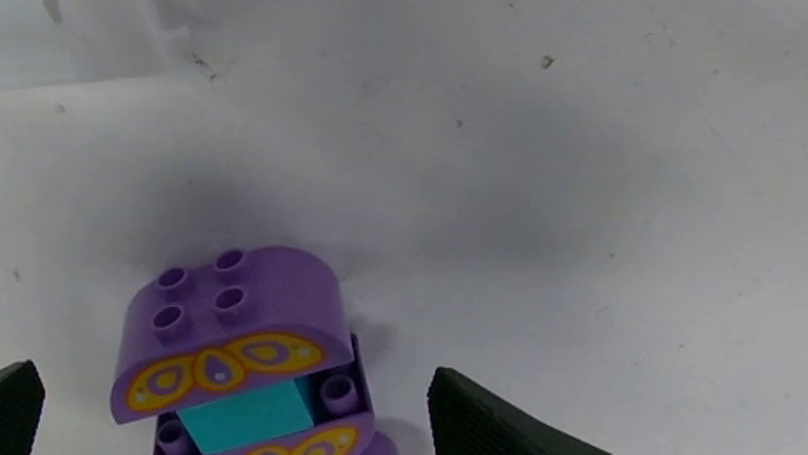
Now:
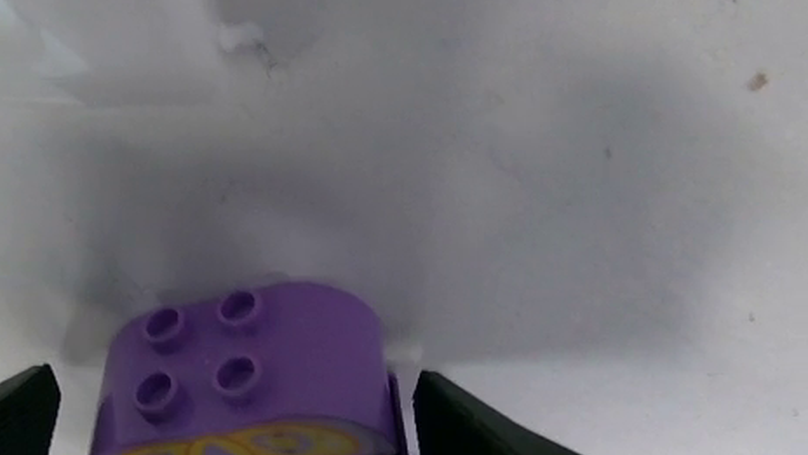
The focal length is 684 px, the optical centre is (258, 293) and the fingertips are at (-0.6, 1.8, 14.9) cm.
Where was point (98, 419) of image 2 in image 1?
[120, 353]
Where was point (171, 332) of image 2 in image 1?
[178, 281]
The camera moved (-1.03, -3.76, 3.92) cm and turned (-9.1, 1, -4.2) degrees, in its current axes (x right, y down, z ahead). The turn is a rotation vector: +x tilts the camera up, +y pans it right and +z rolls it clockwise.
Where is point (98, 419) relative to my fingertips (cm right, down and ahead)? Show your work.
Match in image 1: (120, 353)
Lens distortion: small
Corrected for the turn = (120, 353) rotated by (9.1, -1, 4.2) degrees = (107, 233)
Disparity in y = 233 − 419 = -186 px
Pixels from centre = 233 − 293 = -60 px
Depth = (focal length × move down − pixels from centre × move ahead) / disparity = (684 × (-3.76) − (-60) × 3.92) / (-186) = (-2571.84 − (-235.2)) / (-186) = -2336.64 / (-186) = 12.6 cm
Right of the camera = (x − centre x) × depth / focal length = (98 − 258) × 12.6 / 684 = -2.9 cm
Down from the camera = (y − centre y) × depth / focal length = (419 − 293) × 12.6 / 684 = 2.3 cm
Offset = (right, down, depth) − fingertips = (-2.9, 2.3, 12.6) − (-0.6, 1.8, 14.9) = (-2.3, 0.5, -2.3) cm
Would the fingertips close on that exact spot? maybe
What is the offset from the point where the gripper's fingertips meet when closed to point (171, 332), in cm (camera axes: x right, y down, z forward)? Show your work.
Match in image 1: (178, 281)
Lens distortion: small
Corrected for the turn = (178, 281) rotated by (9.1, -1, 4.2) degrees = (170, 165)
Disparity in y = 165 − 332 = -167 px
Pixels from centre = 165 − 293 = -128 px
Depth = (focal length × move down − pixels from centre × move ahead) / disparity = (684 × (-3.76) − (-128) × 3.92) / (-167) = (-2571.84 − (-501.76)) / (-167) = -2070.08 / (-167) = 12.4 cm
Right of the camera = (x − centre x) × depth / focal length = (171 − 258) × 12.4 / 684 = -1.6 cm
Down from the camera = (y − centre y) × depth / focal length = (332 − 293) × 12.4 / 684 = 0.7 cm
Offset = (right, down, depth) − fingertips = (-1.6, 0.7, 12.4) − (-0.6, 1.8, 14.9) = (-1.0, -1.1, -2.5) cm
Would the fingertips close on that exact spot? no
